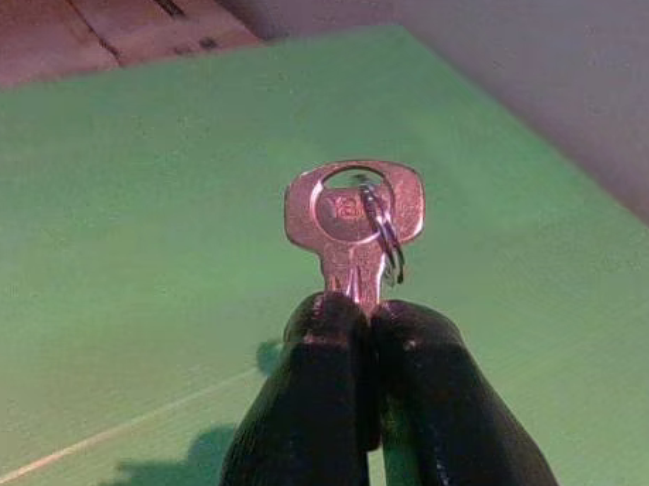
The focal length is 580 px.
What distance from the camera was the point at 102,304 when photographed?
264 millimetres

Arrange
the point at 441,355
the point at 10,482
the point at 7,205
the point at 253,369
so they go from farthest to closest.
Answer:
the point at 7,205 > the point at 253,369 > the point at 10,482 > the point at 441,355

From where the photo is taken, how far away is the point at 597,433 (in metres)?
0.256

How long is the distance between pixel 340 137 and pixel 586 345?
197mm

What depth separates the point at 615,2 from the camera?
13.35 inches

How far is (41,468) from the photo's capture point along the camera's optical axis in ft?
0.685

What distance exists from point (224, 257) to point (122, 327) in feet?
0.208

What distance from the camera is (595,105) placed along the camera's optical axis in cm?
36.9

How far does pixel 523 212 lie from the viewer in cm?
35.6

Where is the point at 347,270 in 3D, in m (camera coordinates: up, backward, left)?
(-0.005, -0.108, -0.004)

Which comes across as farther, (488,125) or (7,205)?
(488,125)

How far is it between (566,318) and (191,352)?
0.194 m

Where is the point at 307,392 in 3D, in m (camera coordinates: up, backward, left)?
(-0.019, -0.071, 0.002)

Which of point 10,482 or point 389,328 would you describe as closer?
point 389,328

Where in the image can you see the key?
[354, 226]

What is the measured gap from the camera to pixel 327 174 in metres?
0.125

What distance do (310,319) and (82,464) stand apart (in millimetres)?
169

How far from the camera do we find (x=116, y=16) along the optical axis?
67.8cm
